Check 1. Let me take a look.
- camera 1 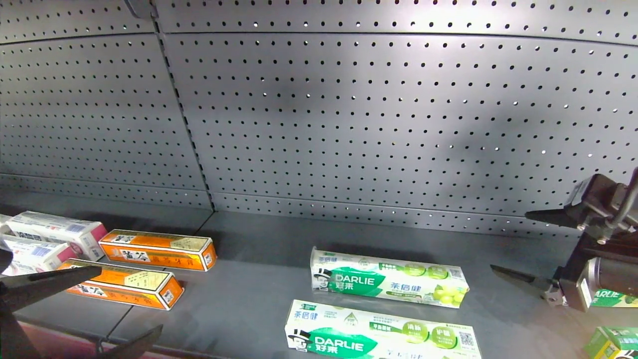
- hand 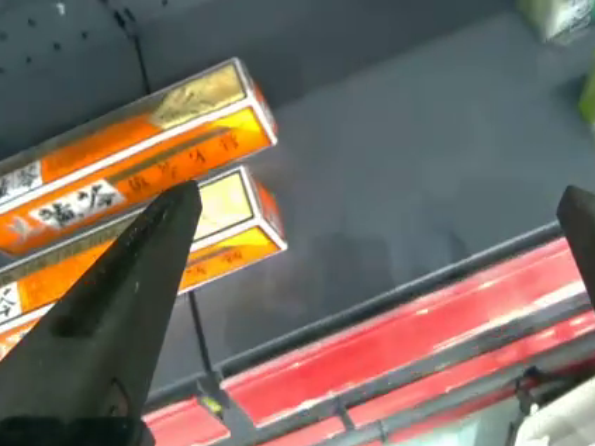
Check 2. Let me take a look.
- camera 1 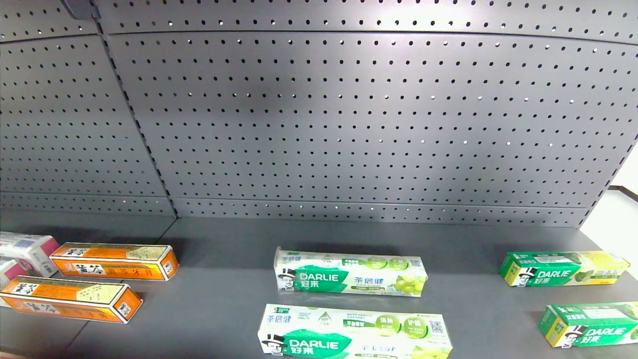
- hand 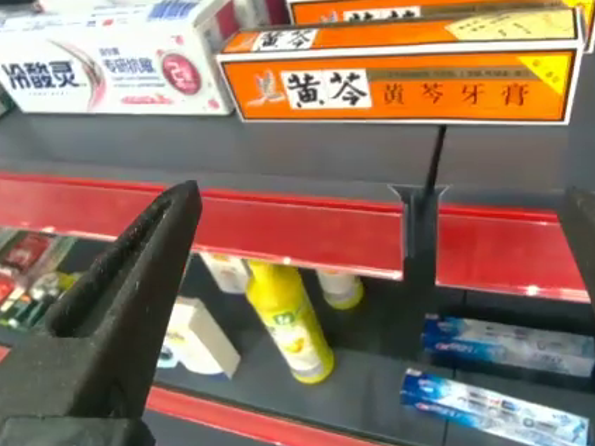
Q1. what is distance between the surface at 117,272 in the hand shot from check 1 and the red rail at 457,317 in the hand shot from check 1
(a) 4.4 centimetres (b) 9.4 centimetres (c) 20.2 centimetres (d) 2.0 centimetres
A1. (c) 20.2 centimetres

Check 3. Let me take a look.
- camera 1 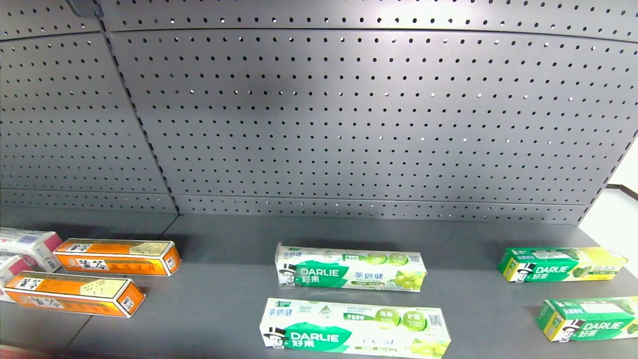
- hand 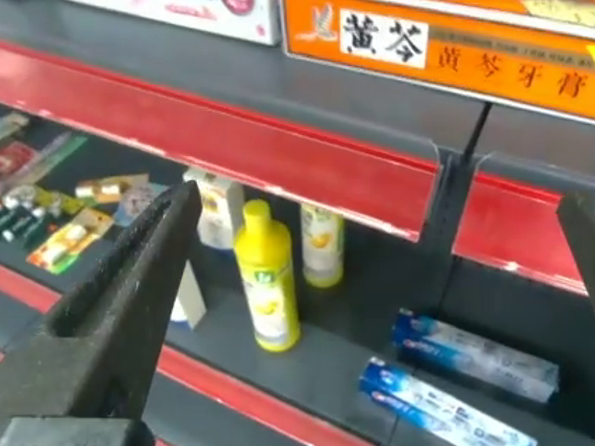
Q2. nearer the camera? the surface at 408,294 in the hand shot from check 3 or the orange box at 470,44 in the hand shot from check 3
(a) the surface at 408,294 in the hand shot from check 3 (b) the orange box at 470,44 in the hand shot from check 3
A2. (b) the orange box at 470,44 in the hand shot from check 3

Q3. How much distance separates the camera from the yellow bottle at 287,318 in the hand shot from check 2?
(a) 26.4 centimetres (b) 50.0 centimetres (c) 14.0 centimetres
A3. (b) 50.0 centimetres

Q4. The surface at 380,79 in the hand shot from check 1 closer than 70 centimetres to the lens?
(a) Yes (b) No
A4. (a) Yes

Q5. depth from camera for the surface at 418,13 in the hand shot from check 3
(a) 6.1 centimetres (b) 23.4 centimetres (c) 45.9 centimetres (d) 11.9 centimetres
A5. (b) 23.4 centimetres

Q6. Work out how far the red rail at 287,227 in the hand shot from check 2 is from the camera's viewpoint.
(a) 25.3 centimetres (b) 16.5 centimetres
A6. (a) 25.3 centimetres

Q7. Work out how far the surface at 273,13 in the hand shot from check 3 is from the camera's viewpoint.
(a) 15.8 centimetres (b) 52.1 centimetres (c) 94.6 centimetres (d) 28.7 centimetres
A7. (d) 28.7 centimetres

